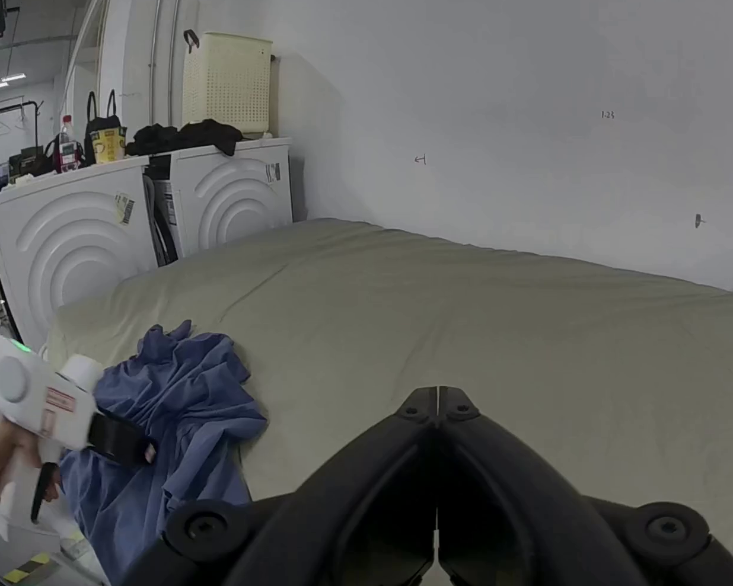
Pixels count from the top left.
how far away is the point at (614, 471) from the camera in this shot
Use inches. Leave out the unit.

11.2

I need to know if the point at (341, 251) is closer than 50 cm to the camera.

No

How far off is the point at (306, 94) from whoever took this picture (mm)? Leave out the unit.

1359

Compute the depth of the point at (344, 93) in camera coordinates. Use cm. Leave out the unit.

124.0

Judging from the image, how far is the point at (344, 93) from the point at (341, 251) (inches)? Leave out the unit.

29.0

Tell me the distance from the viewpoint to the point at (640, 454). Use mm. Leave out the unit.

289

